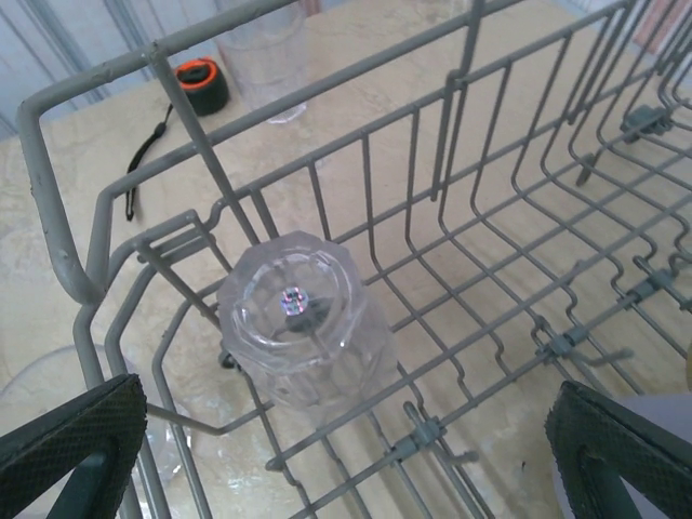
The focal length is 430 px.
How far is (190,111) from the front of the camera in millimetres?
134

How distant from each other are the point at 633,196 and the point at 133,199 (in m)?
0.444

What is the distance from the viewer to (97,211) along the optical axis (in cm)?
12.9

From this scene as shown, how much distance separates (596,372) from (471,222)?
0.133 meters

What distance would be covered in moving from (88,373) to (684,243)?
40.5 centimetres

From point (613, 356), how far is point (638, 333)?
0.027 metres

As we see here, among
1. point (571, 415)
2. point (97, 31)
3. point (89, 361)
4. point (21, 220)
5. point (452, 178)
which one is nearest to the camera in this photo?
point (571, 415)

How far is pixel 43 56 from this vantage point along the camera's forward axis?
0.471 meters

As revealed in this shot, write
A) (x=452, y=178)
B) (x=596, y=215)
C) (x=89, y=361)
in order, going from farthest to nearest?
(x=596, y=215), (x=452, y=178), (x=89, y=361)

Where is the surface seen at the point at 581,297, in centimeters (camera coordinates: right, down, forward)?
(17.8, 3.1, 31.7)

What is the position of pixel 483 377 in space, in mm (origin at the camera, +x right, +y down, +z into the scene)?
(97, 84, 295)

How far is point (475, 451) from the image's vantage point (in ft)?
0.891

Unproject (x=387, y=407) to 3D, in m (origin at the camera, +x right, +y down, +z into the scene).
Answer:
(0.030, 0.102, 0.289)

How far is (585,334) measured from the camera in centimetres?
26.8

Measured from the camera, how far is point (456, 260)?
1.122 feet

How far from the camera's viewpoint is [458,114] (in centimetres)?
22.6

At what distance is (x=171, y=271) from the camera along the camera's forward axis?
204 mm

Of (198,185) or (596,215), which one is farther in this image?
(198,185)

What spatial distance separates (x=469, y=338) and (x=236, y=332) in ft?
0.414

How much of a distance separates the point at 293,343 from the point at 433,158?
0.275 metres

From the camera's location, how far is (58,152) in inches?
17.35

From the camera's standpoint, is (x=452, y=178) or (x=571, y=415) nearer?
(x=571, y=415)

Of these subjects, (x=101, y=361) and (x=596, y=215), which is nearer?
(x=101, y=361)
